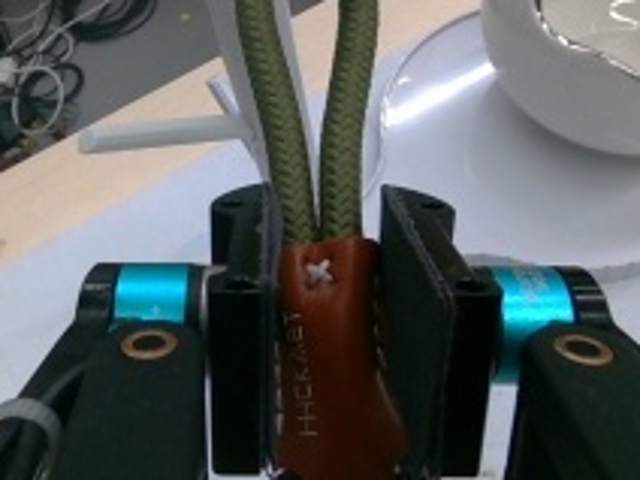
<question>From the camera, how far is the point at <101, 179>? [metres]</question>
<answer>0.386 metres.</answer>
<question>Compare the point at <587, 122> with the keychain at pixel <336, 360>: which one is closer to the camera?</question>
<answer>The keychain at pixel <336, 360>.</answer>
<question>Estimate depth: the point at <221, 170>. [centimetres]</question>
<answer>35.4 centimetres.</answer>
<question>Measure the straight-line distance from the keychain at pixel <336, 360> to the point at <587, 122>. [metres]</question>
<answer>0.227 metres.</answer>
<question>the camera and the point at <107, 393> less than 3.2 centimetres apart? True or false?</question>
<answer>False.</answer>
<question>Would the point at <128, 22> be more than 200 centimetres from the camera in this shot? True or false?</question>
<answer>False.</answer>
